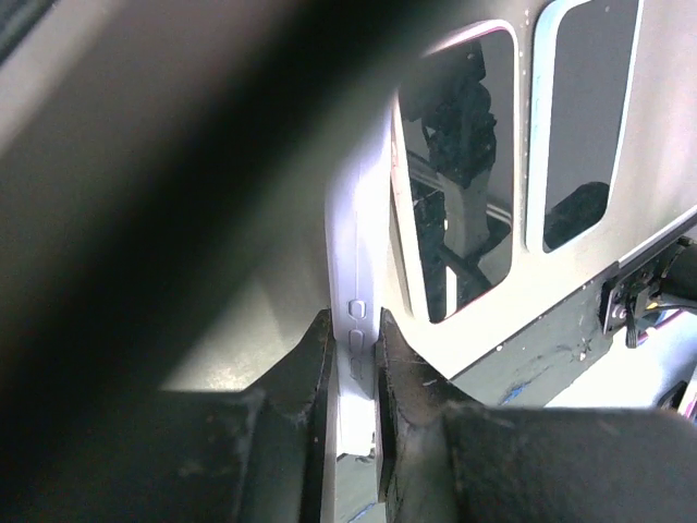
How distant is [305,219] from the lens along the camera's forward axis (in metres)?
0.184

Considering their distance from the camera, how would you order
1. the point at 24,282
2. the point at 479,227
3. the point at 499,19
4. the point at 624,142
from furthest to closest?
the point at 624,142, the point at 479,227, the point at 499,19, the point at 24,282

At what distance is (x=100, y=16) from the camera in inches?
4.76

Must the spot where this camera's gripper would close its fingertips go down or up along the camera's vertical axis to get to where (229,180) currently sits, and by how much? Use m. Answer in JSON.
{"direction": "up", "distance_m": 0.050}

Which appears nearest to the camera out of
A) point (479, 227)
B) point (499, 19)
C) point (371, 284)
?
point (371, 284)

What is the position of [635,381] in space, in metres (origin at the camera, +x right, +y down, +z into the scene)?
(0.357, 0.152, 0.534)

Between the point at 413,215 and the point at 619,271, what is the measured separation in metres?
0.273

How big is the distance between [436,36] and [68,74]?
137mm

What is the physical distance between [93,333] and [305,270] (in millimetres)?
87

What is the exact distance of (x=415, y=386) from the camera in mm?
79

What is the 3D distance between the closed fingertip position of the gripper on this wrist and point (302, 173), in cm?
6.4

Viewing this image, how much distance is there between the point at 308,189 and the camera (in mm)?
179

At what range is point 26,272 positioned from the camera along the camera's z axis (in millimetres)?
136

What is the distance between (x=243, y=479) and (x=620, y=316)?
0.438 m

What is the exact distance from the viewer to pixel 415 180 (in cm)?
19.4

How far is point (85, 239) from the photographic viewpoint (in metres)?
0.141

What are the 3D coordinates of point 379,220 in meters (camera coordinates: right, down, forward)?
(0.006, -0.009, 0.097)

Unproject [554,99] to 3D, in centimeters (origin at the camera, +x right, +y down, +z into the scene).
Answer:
(11.0, -8.9, 23.1)

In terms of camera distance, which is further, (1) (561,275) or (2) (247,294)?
(1) (561,275)

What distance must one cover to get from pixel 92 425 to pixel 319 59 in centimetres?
15.3

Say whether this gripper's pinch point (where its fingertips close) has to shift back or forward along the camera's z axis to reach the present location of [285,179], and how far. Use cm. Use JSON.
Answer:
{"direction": "forward", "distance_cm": 2.2}

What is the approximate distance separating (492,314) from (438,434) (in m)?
0.269

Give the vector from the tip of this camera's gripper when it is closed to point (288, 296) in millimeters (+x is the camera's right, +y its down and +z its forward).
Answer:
(-31, -3, 47)

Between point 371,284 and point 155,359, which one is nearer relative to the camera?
point 371,284

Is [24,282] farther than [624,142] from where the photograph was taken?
No

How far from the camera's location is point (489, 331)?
30.4 centimetres

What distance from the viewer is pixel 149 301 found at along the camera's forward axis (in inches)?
6.35
